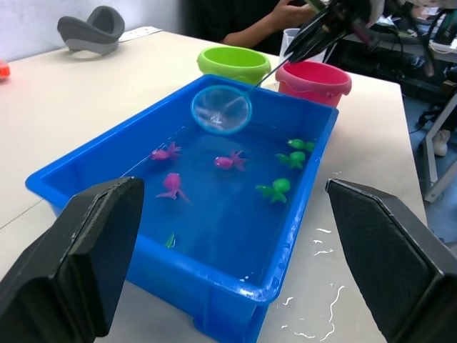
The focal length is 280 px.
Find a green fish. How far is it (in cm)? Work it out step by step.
Location: (281, 185)
Edge pixels: (260, 190), (288, 190)
Size in pixels = 288 − 260 = 28 px
Real size ≈ 3.1 cm
Depth = focal length × real size ÷ size in pixels = 280 × 3.1 ÷ 28 = 31.0 cm
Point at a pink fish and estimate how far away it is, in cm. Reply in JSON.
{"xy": [223, 162], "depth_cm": 33.5}
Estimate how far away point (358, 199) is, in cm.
8.1
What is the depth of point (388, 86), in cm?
66.5
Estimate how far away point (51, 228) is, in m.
0.062
